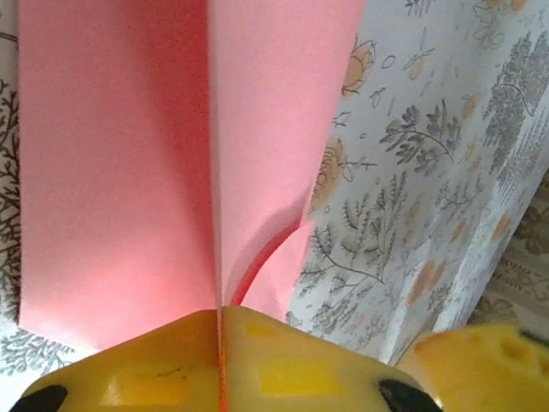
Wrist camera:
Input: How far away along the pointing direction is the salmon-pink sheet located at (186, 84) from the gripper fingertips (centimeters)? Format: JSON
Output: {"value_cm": 2.9}
